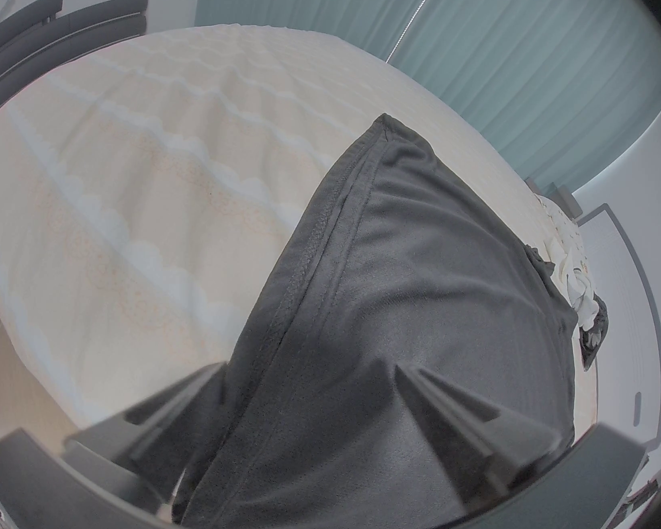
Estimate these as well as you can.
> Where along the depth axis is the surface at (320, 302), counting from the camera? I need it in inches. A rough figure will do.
The surface at (320, 302) sits about 4 inches away.
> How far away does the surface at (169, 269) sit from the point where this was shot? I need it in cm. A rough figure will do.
It's about 9 centimetres away.
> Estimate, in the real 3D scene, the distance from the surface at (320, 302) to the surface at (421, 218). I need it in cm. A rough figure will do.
Roughly 13 centimetres.
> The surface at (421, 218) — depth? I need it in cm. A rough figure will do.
Estimated at 18 centimetres.
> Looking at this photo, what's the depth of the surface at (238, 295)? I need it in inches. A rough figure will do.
4 inches or so.
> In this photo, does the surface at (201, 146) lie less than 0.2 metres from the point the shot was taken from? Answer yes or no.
Yes
